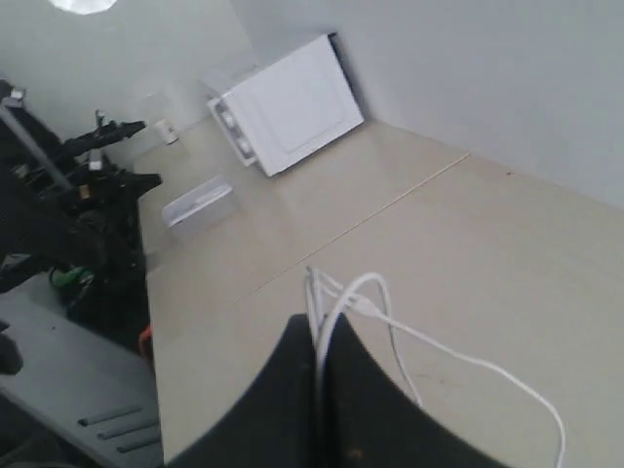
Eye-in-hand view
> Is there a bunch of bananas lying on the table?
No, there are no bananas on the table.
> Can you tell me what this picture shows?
A tilted, slightly blurry view shows a beige tabletop with a white boxy object against a pale wall, dark equipment to the left, and a white cable in front of a dark shape at the bottom.
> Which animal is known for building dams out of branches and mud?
Beavers are known for building dams out of branches and mud.
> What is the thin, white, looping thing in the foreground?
It looks like a white cable or cord.
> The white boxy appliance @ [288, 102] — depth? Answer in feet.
About 4.0 feet
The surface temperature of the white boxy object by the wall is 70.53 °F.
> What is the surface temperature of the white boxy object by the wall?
Its surface temperature is 70.53 °F.
